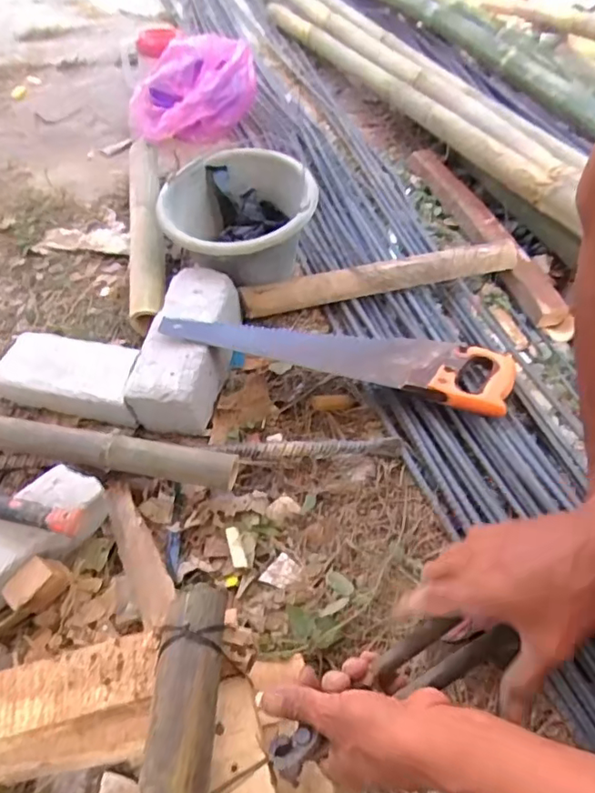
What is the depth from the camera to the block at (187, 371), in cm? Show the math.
Edge pixels: (216, 271), (153, 432)
Actual size parallel to the image plane ≈ 26.2 cm
Size in the image = √((216 - 153)² + (432 - 271)²) = 173 px
Focal length ≈ 560 px
Distance from the camera = focal length × actual size / size in the image = 560 × 26.2 / 173 = 84.8 cm
